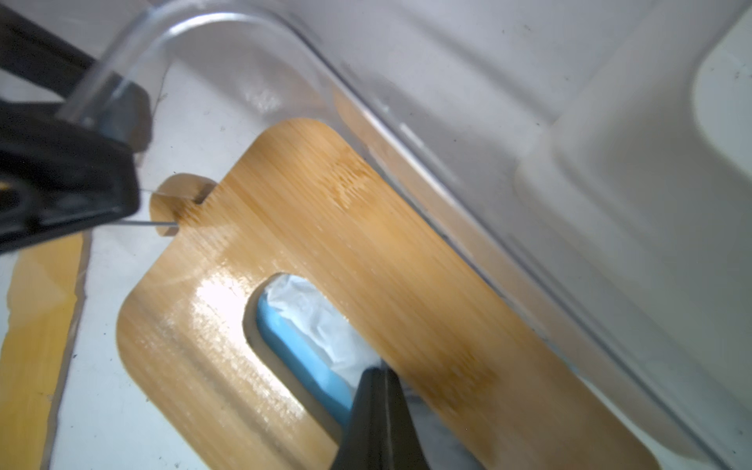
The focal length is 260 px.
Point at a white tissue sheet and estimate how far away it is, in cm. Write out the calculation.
Position in the image: (296, 299)
Edges: (275, 278), (363, 370)
Size in the image = sqrt((363 - 275)^2 + (370 - 278)^2) = 127 px
Real size ≈ 4.2 cm
Depth = focal length * real size / size in the image = 260 * 4.2 / 127 = 8.6 cm
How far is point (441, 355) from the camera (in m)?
0.081
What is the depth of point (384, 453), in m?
0.063
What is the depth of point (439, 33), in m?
0.149
